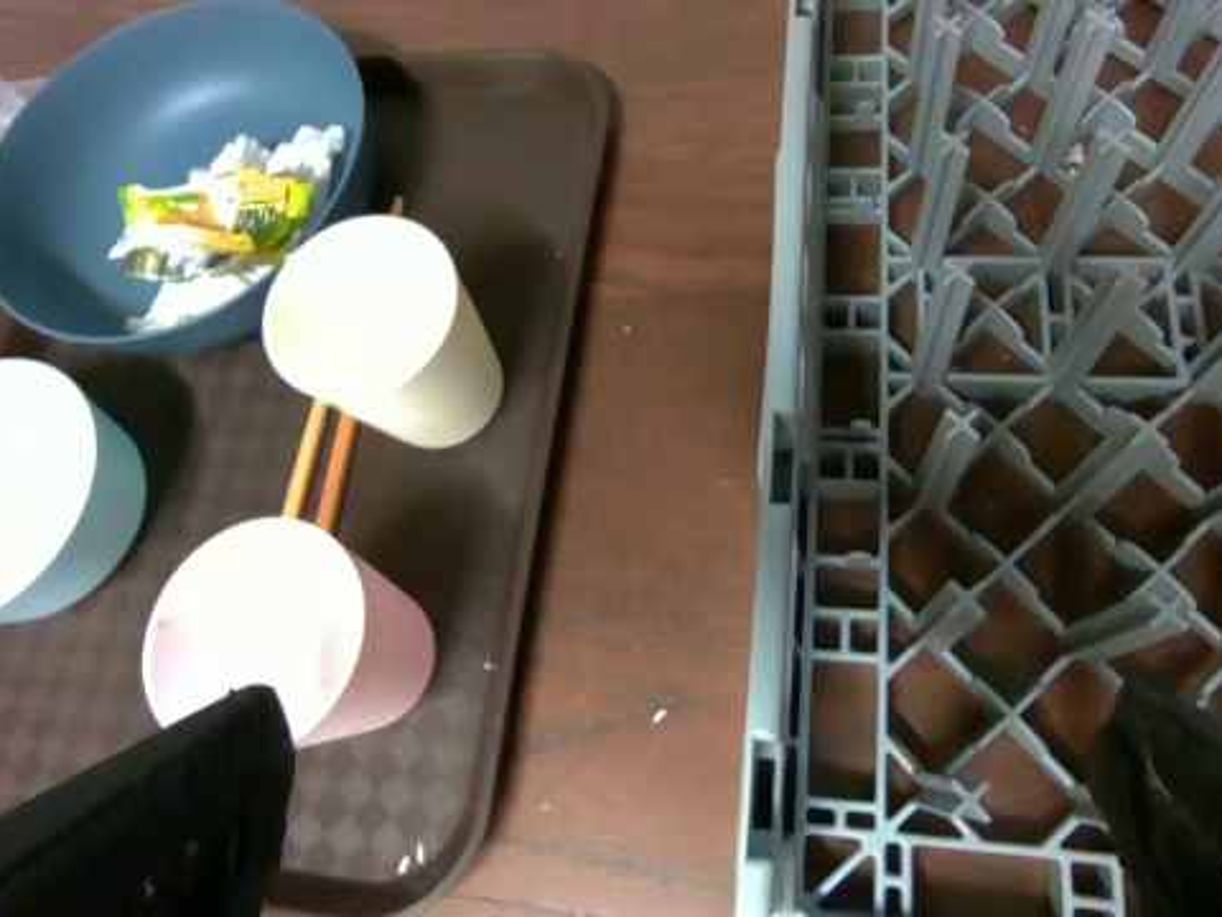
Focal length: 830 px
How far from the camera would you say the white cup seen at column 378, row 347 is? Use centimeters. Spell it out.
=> thirty centimetres
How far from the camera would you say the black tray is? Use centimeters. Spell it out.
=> thirty-six centimetres
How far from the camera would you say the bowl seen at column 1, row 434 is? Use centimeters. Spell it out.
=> thirty-eight centimetres
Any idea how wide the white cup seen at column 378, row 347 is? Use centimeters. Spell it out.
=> seven centimetres
